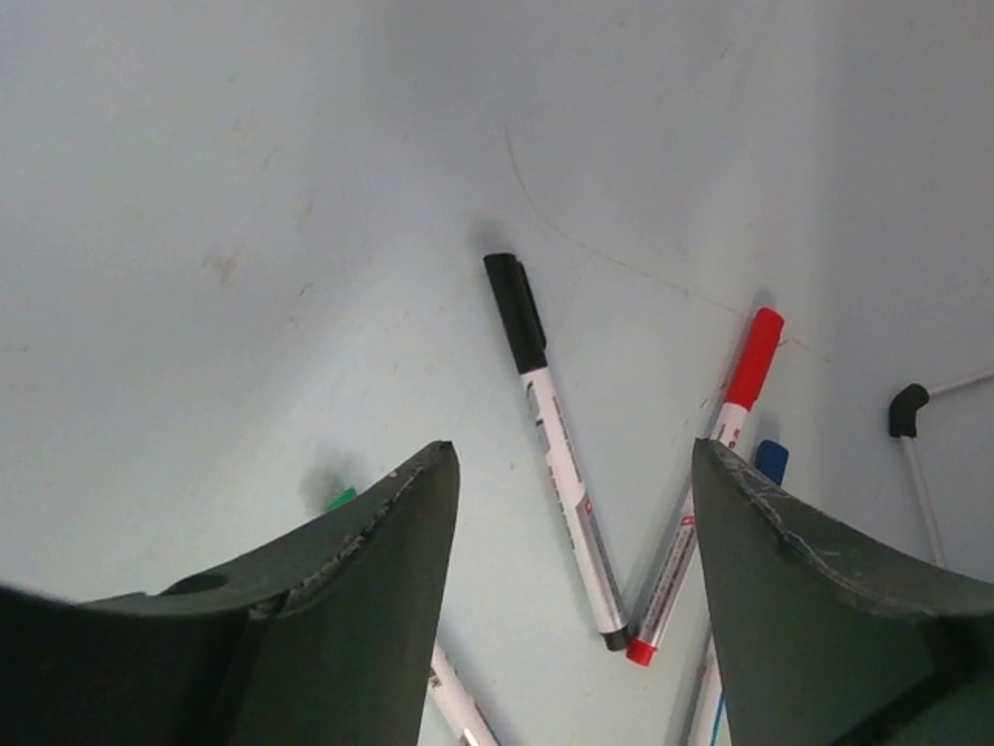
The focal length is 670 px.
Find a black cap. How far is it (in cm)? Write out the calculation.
Pixel: (508, 278)
Edge pixels: (500, 254), (536, 368)
Apparent span = √((536 - 500)² + (368 - 254)²) = 120 px
Actual span ≈ 4.1 cm
Depth = focal length · actual span / apparent span = 670 · 4.1 / 120 = 22.9 cm
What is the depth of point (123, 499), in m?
0.188
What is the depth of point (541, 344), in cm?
23.1
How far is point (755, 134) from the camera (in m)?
0.285
